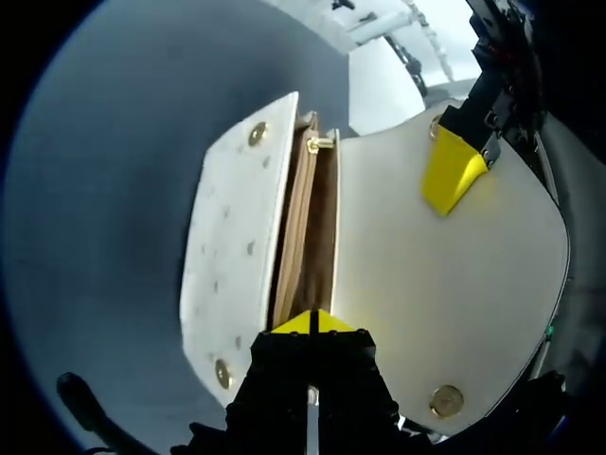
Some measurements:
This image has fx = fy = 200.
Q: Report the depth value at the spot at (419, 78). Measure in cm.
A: about 109.2 cm
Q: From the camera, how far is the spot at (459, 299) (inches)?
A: about 3.1 in
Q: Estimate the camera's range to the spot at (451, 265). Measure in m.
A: about 0.087 m
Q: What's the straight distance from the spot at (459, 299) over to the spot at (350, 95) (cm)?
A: about 52.2 cm
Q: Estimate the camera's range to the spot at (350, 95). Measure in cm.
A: about 42.1 cm
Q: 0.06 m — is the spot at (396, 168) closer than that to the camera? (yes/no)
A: no
